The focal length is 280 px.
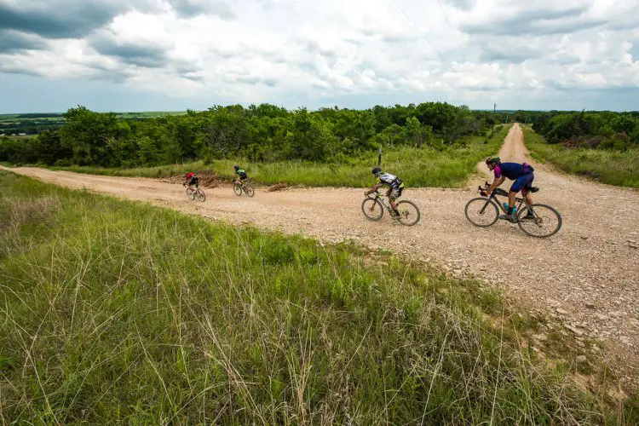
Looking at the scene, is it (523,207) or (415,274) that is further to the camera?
(523,207)

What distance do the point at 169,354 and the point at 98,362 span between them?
0.74m

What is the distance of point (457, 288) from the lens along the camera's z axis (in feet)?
17.6

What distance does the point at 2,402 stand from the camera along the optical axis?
2.61m

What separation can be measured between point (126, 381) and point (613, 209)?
48.6 ft

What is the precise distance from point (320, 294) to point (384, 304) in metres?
1.12

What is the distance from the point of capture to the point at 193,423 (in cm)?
261

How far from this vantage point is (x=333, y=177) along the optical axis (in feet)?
52.6

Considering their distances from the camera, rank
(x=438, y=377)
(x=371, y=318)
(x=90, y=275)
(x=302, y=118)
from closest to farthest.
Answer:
(x=438, y=377), (x=371, y=318), (x=90, y=275), (x=302, y=118)

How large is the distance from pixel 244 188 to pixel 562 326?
45.0 feet

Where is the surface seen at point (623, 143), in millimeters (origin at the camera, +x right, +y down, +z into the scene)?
(31061, -7101, 28125)

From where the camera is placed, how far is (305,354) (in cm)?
315

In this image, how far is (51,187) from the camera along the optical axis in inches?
725

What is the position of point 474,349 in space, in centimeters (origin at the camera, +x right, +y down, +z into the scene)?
(183, 161, 324)

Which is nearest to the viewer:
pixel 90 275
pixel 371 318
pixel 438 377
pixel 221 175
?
pixel 438 377

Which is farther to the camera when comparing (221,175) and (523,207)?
(221,175)

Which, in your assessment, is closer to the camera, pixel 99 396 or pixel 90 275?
pixel 99 396

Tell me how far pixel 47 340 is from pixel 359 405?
13.1ft

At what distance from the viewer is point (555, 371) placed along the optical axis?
322 centimetres

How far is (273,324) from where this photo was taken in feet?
11.9

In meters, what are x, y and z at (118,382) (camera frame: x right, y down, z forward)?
(-2.21, 1.86, 3.02)

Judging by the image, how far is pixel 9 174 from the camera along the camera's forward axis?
2964 centimetres

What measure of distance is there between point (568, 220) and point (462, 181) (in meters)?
6.32
